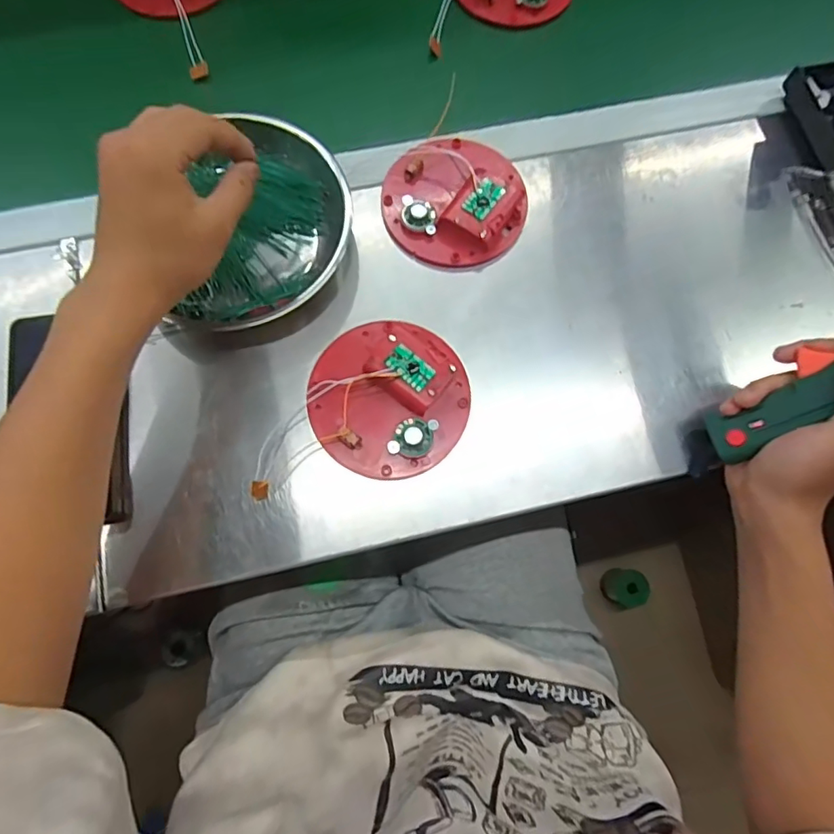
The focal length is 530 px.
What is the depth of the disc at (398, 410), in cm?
39.8
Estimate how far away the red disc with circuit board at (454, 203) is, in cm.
44.7
